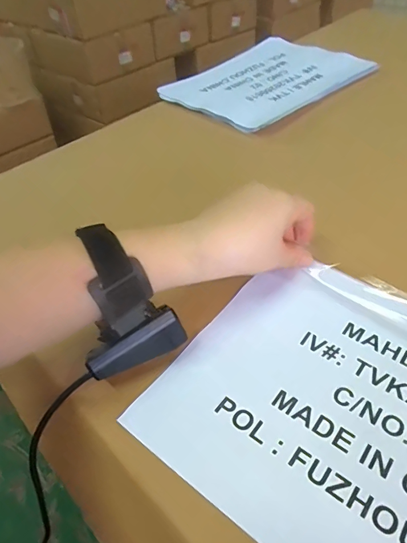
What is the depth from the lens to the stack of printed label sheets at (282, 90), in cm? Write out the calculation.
Edge pixels: (158, 93), (378, 66)
Real span parallel to the image plane ≈ 36.0 cm
Apparent span = √((378 − 158)² + (93 − 66)²) = 222 px
Focal length ≈ 410 px
Distance from the camera = focal length × real span / apparent span = 410 × 36.0 / 222 = 66.5 cm
